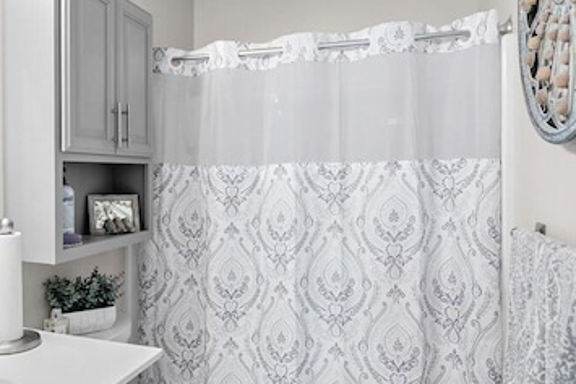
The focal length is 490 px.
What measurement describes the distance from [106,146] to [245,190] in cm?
67

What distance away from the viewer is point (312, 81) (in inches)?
82.6

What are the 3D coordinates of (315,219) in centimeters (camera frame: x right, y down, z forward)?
(10, 11, 208)

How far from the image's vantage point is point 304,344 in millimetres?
2072

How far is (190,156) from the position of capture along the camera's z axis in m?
2.23

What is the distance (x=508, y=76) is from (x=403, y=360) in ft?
3.66

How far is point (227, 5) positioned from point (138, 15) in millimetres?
1046

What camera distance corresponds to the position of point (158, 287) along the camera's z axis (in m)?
2.25

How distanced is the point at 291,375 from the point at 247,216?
67 centimetres

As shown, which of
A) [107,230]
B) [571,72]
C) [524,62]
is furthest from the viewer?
[107,230]

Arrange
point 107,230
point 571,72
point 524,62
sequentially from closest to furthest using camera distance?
1. point 571,72
2. point 524,62
3. point 107,230

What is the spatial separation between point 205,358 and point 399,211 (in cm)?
106

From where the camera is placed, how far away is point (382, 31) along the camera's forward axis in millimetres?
2048

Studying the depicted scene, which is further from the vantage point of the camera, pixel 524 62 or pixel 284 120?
pixel 284 120

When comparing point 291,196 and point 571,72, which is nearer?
point 571,72

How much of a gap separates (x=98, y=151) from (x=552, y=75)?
131 centimetres

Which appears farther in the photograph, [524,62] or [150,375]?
[150,375]

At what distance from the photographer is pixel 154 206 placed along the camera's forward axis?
2.24m

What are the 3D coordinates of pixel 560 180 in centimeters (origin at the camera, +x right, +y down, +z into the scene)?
(64, -3, 132)

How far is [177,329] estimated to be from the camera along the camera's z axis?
2.23 m

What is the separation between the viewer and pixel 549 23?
1.22m

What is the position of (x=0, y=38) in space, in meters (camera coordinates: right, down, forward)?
(-0.93, -0.50, 1.46)

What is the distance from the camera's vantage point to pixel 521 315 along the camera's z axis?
134 centimetres
